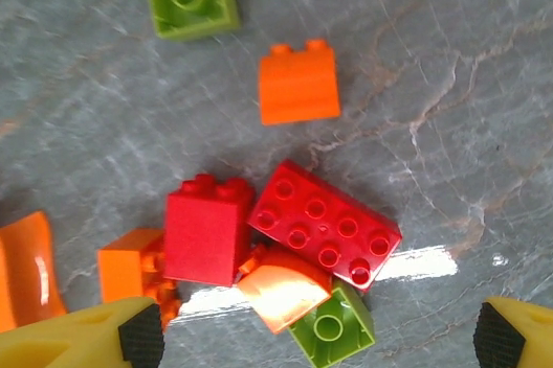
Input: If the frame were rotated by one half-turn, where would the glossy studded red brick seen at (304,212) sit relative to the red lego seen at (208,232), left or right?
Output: left
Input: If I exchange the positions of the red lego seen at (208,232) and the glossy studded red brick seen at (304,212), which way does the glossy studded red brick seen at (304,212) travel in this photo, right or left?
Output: left
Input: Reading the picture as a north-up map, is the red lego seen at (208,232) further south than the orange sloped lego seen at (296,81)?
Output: yes
